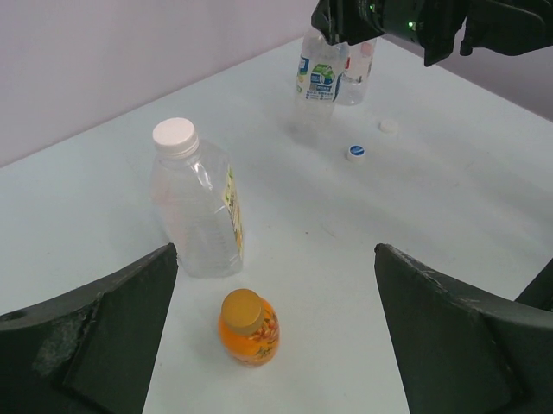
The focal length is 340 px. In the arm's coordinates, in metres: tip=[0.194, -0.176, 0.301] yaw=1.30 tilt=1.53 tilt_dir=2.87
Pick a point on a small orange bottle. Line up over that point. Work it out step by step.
Small orange bottle: at (248, 323)
Spot straight below the gripper: (287, 380)
Gap right in the image ≈ -0.033 m
Gap up in the image ≈ 0.029 m
Image right, in the arm's axes = (cos(yaw), sin(yaw)) = (cos(1.30), sin(1.30)) = (0.267, 0.964)
Image up, in the arm's axes = (-sin(yaw), cos(yaw)) = (-0.964, 0.267)
Move = gap right × image right + gap up × image up = -0.033 × (0.267, 0.964) + 0.029 × (-0.964, 0.267) = (-0.037, -0.024) m
Goal = tip + move = (0.194, -0.176) + (-0.037, -0.024) = (0.157, -0.200) m
Length of the move = √((-0.037)² + (-0.024)²) = 0.044 m
Lined up to begin with (within 0.02 m)? 0.044 ≥ 0.02, so no
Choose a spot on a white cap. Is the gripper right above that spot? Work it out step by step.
White cap: at (175, 137)
Spot straight below the gripper: (287, 380)
Gap right in the image ≈ -0.091 m
Gap up in the image ≈ 0.157 m
Image right, in the arm's axes = (cos(yaw), sin(yaw)) = (cos(1.30), sin(1.30)) = (0.267, 0.964)
Image up, in the arm's axes = (-sin(yaw), cos(yaw)) = (-0.964, 0.267)
Move = gap right × image right + gap up × image up = -0.091 × (0.267, 0.964) + 0.157 × (-0.964, 0.267) = (-0.176, -0.046) m
Goal = tip + move = (0.194, -0.176) + (-0.176, -0.046) = (0.018, -0.222) m
Length of the move = √((-0.176)² + (-0.046)²) = 0.182 m
Lined up (within 0.02 m)? 0.182 ≥ 0.02, so no
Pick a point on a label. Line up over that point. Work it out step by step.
Label: at (320, 84)
Spot straight below the gripper: (287, 380)
Gap right in the image ≈ 0.058 m
Gap up in the image ≈ 0.362 m
Image right, in the arm's axes = (cos(yaw), sin(yaw)) = (cos(1.30), sin(1.30)) = (0.267, 0.964)
Image up, in the arm's axes = (-sin(yaw), cos(yaw)) = (-0.964, 0.267)
Move = gap right × image right + gap up × image up = 0.058 × (0.267, 0.964) + 0.362 × (-0.964, 0.267) = (-0.333, 0.153) m
Goal = tip + move = (0.194, -0.176) + (-0.333, 0.153) = (-0.139, -0.023) m
Length of the move = √((-0.333)² + 0.153²) = 0.366 m
Lined up to begin with (within 0.02 m)? 0.366 ≥ 0.02, so no
